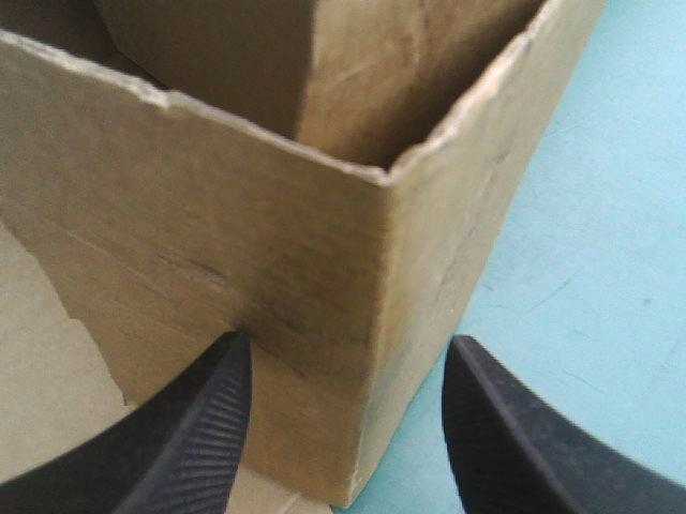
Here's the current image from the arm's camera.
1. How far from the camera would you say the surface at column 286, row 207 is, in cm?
8
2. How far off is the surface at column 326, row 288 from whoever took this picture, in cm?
9
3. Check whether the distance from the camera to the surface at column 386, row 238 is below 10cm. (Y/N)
Y
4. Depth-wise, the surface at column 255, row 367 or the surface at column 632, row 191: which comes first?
surface at column 255, row 367
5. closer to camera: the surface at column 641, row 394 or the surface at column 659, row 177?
surface at column 641, row 394
